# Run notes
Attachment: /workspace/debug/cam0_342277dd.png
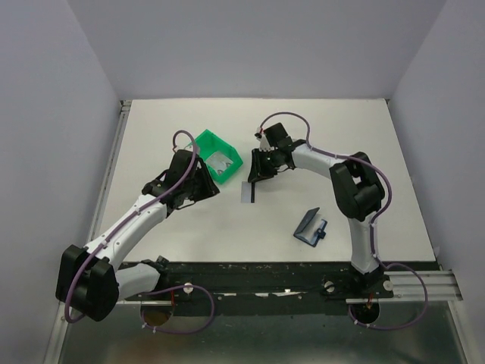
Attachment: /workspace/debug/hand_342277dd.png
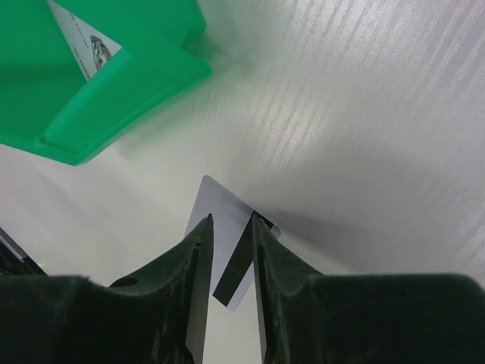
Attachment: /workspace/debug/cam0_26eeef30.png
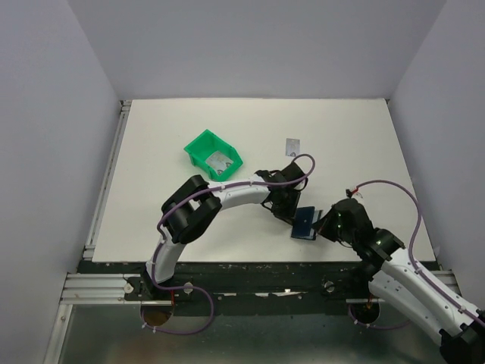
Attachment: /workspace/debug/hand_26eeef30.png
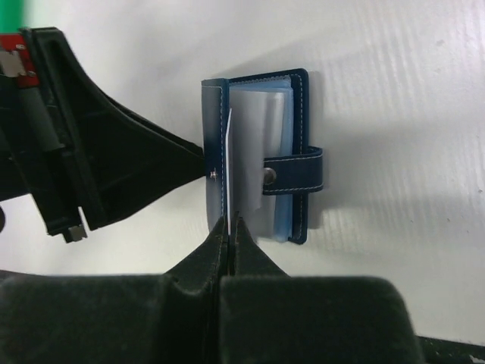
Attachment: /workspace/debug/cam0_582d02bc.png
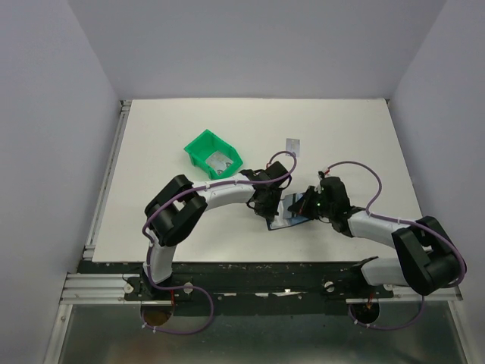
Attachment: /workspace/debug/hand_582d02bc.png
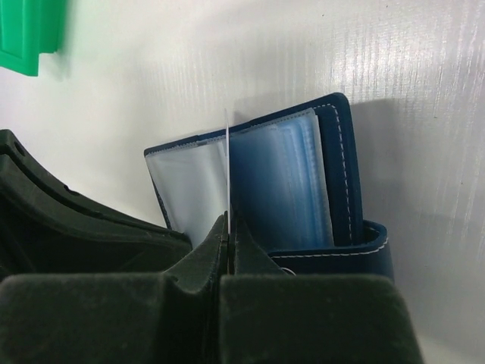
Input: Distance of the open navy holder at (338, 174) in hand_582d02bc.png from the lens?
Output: 11.1 cm
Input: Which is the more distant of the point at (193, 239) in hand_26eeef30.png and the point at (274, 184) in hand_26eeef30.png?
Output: the point at (193, 239) in hand_26eeef30.png
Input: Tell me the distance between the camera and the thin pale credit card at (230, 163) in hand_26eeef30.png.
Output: 14.7 cm
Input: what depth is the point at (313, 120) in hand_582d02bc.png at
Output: 11.1 cm
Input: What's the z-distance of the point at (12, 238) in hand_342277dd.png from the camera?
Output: 40.9 cm
